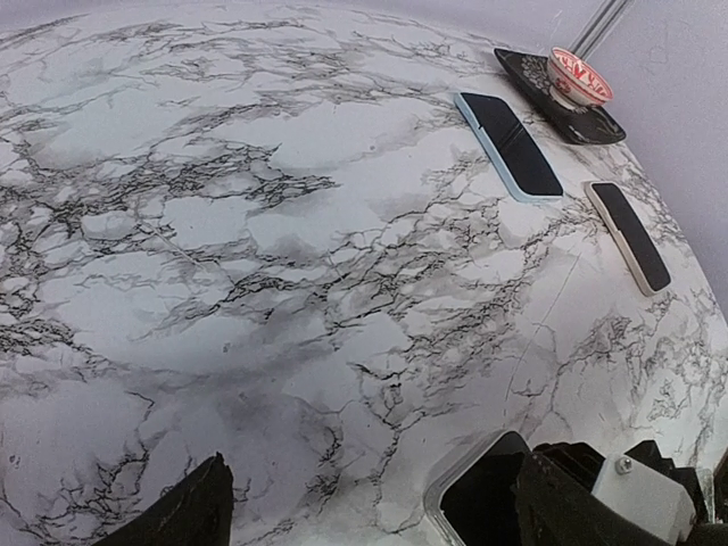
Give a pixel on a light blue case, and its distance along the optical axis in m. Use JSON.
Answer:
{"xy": [509, 145], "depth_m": 0.359}

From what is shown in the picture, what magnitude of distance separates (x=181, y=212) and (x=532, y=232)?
287 mm

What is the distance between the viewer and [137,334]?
0.185 m

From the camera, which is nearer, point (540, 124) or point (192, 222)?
point (192, 222)

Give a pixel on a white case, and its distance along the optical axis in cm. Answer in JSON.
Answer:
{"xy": [629, 234], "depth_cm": 36.9}

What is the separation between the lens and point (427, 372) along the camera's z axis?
9.10 inches

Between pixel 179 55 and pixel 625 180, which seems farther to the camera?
pixel 625 180

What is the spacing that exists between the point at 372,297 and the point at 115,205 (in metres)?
0.183

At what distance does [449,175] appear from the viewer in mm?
322

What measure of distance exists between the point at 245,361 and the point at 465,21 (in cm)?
62.1

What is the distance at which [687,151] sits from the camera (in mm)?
493

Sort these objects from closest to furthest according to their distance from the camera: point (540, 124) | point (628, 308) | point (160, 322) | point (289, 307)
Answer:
point (160, 322), point (289, 307), point (628, 308), point (540, 124)

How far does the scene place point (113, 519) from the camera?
137mm

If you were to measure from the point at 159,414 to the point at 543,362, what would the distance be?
0.256 m

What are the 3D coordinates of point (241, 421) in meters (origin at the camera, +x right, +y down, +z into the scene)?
(-0.068, 0.073, 0.184)

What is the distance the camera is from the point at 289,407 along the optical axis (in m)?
0.196

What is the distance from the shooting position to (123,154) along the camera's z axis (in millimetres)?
231

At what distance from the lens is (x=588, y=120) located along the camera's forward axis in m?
0.495

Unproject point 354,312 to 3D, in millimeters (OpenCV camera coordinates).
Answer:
(-10, 19, 234)

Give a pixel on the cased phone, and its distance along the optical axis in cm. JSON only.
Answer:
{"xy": [485, 501], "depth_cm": 18.3}
